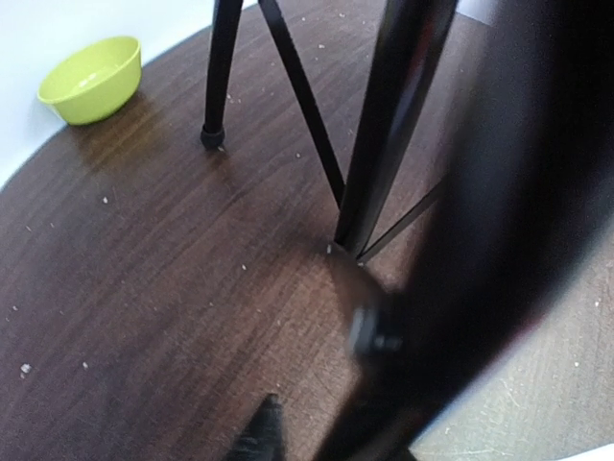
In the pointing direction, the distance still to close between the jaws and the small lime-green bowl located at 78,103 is 17.2 cm.
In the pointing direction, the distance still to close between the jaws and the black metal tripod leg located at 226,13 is 10.7 cm.
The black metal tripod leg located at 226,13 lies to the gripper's left.
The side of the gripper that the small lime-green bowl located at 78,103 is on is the left.
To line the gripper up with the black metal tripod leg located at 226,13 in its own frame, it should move 4.8 cm left and 13.8 cm up.
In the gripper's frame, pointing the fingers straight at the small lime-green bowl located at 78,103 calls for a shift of 20.5 cm left and 10.8 cm up.
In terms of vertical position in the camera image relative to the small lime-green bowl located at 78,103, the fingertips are further down.
